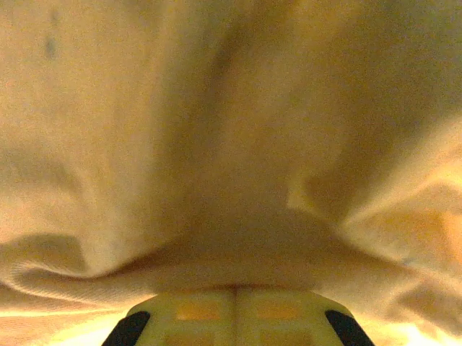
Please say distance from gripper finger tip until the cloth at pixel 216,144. 4.8 cm
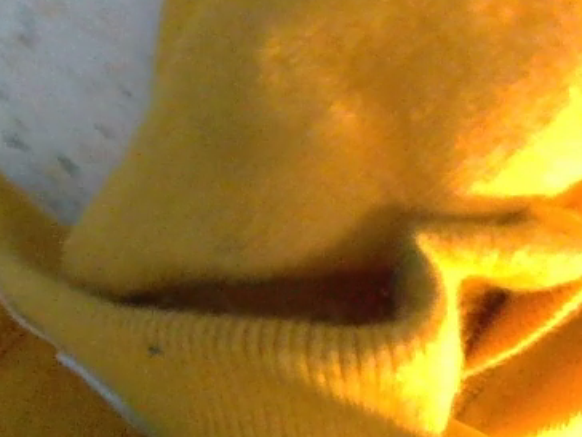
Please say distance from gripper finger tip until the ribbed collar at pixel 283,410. 3.8 cm
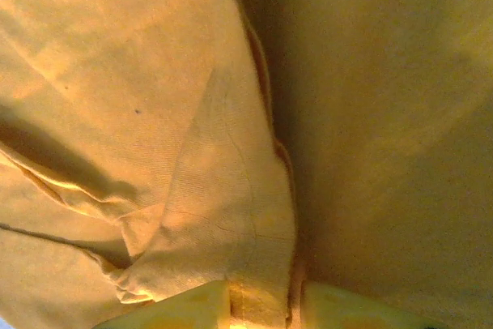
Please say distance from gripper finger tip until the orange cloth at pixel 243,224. 2.2 cm
